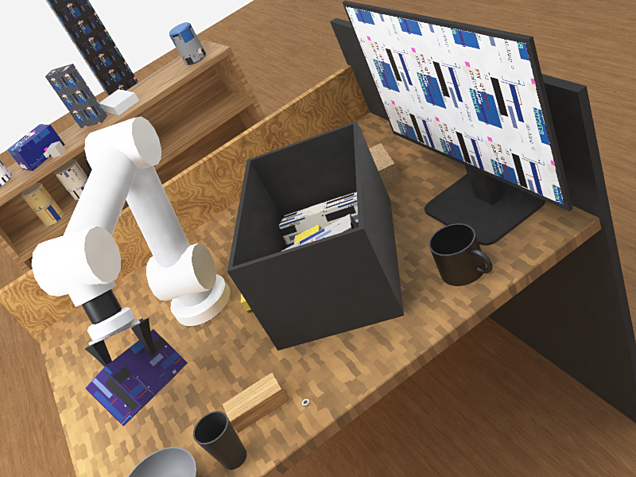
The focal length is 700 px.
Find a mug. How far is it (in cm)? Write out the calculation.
Pixel: (462, 261)
Opposite edges: (444, 226), (472, 282)
Size in pixels = sqrt((472 - 444)^2 + (282 - 226)^2) = 63 px
Physical size ≈ 11.8 cm
Depth = focal length * physical size / size in pixels = 700 * 11.8 / 63 = 131.1 cm
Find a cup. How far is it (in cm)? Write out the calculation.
Pixel: (223, 445)
Opposite edges: (201, 418), (244, 461)
Size in pixels = sqrt((244 - 201)^2 + (461 - 418)^2) = 61 px
Physical size ≈ 10.5 cm
Depth = focal length * physical size / size in pixels = 700 * 10.5 / 61 = 120.5 cm
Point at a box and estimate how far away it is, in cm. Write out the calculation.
Pixel: (135, 378)
Opposite edges: (117, 357), (155, 394)
Size in pixels = sqrt((155 - 117)^2 + (394 - 357)^2) = 53 px
Physical size ≈ 9.4 cm
Depth = focal length * physical size / size in pixels = 700 * 9.4 / 53 = 124.2 cm
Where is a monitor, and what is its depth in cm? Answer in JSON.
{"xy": [467, 113], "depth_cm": 128.3}
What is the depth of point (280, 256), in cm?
123.5
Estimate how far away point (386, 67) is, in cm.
144.7
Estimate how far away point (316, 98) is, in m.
1.885
